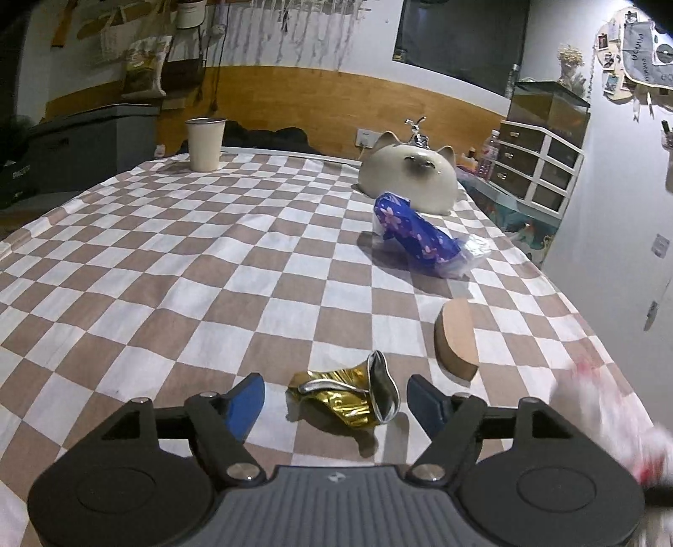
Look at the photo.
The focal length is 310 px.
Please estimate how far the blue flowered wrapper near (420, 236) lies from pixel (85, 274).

31.4 centimetres

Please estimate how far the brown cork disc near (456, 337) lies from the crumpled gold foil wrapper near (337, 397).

10.4 centimetres

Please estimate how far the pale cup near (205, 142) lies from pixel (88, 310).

44.5 centimetres

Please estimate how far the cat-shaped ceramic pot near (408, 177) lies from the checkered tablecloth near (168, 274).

38.6 centimetres

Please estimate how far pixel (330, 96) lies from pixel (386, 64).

31.3 centimetres

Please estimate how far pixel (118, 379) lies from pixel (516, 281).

39.7 centimetres

